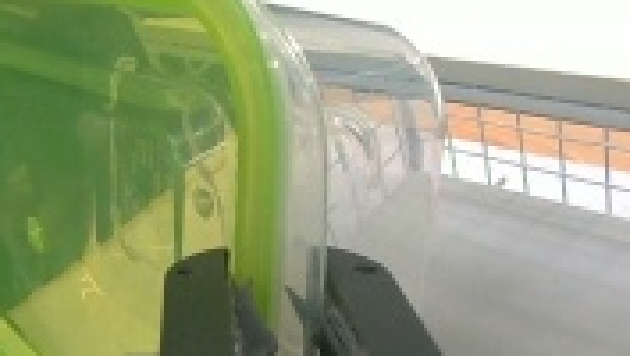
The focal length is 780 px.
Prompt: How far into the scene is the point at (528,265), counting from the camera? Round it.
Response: 0.43 m

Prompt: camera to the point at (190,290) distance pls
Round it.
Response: 0.09 m

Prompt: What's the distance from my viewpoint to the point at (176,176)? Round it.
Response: 0.17 m

